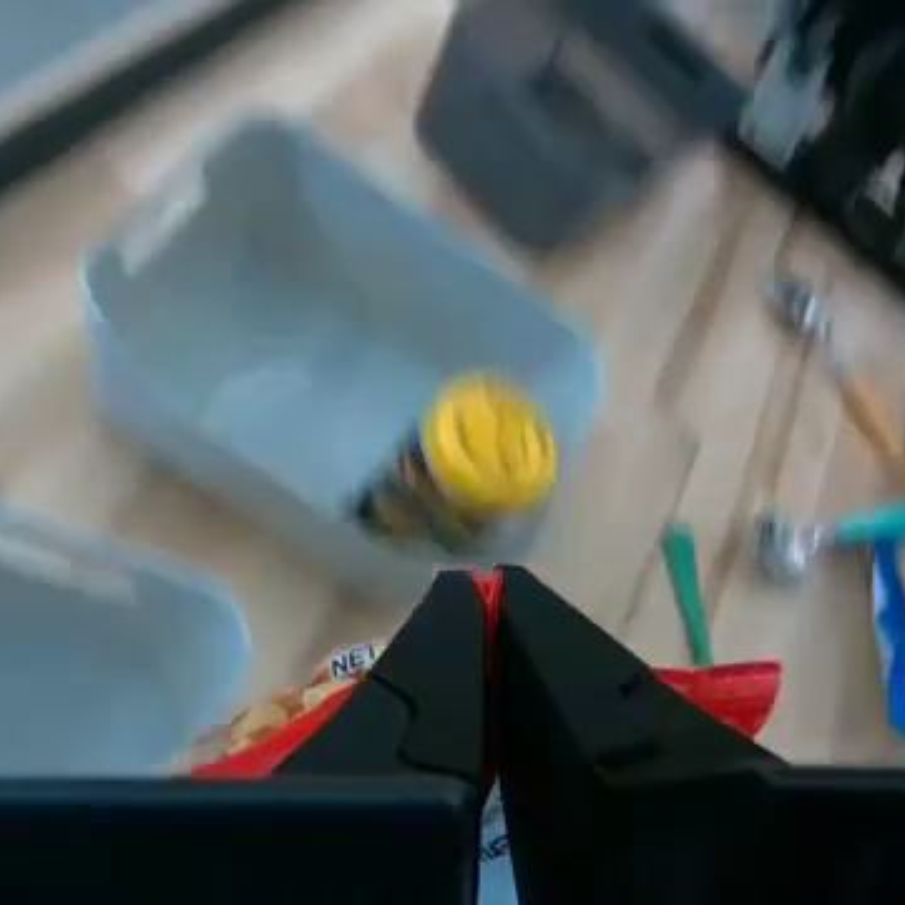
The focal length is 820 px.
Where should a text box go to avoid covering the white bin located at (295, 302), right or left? right
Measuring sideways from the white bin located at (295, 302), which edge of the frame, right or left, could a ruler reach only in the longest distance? right
